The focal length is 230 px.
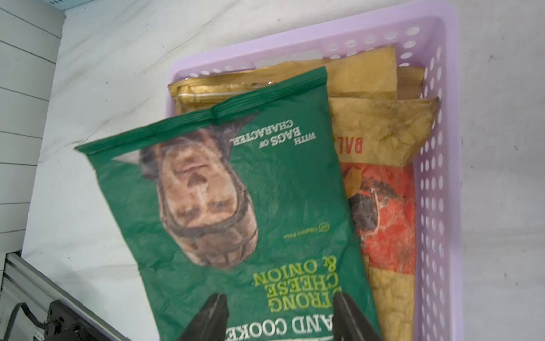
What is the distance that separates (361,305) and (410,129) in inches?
5.33

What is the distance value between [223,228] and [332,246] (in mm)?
89

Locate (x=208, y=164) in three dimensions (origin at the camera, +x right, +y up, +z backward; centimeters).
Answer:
(-5.1, 0.5, -18.4)

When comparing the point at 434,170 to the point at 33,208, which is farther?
the point at 33,208

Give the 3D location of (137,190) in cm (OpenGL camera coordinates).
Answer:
(-10.7, -1.5, -18.3)

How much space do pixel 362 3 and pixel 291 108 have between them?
0.581ft

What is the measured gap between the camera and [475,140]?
208mm

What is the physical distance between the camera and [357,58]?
0.190 meters

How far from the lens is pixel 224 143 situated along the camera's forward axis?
0.184 meters

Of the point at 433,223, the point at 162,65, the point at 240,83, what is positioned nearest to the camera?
the point at 433,223

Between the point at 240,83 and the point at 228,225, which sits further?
the point at 240,83

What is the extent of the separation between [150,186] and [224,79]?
4.42 inches

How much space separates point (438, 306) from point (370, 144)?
122 mm

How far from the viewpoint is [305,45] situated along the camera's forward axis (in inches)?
7.80

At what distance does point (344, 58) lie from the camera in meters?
0.195

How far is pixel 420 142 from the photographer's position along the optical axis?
0.170 m

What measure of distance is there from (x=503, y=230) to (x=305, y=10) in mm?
302

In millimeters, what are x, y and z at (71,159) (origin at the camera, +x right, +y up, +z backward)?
(-394, 19, -457)

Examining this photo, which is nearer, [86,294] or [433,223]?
[433,223]

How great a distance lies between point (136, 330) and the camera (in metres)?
0.351

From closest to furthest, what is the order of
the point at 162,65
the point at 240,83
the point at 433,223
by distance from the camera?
the point at 433,223 → the point at 240,83 → the point at 162,65

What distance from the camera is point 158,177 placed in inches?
7.20

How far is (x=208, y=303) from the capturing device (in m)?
0.086
